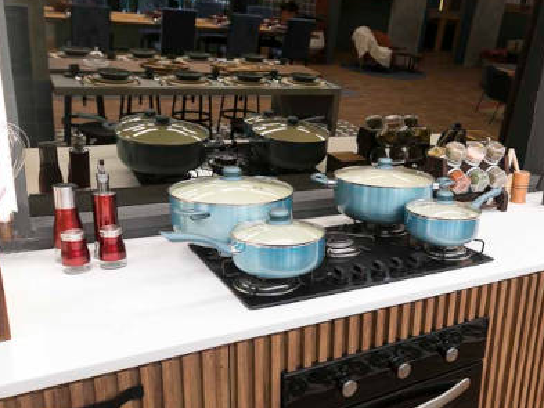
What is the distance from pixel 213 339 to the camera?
1.20m

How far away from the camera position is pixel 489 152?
217 centimetres

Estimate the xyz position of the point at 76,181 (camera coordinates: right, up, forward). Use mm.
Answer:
(-500, 51, 1755)

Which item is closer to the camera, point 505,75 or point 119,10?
point 119,10

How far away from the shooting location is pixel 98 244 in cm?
153

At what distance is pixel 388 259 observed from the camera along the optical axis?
157cm

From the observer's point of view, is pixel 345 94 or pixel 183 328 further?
pixel 345 94

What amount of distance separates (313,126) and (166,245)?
2.06 ft

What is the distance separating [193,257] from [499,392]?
94 cm

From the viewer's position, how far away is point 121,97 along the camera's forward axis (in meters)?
1.80

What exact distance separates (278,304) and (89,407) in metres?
0.41

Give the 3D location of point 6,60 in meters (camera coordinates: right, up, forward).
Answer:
(-0.57, 0.31, 1.53)

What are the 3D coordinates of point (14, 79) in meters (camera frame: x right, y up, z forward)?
(-0.58, 0.28, 1.58)

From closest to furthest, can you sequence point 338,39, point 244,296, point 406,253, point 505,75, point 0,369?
point 0,369 → point 244,296 → point 406,253 → point 338,39 → point 505,75

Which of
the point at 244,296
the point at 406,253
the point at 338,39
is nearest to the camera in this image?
the point at 244,296

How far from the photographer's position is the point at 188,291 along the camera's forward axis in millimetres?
1400

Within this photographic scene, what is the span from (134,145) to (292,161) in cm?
47

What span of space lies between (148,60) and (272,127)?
15.4 inches

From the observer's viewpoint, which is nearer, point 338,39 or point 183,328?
point 183,328

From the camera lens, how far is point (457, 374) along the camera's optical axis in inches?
59.7

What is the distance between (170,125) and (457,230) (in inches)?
34.4

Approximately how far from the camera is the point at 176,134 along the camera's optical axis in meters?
1.85

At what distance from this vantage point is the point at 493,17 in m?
2.22
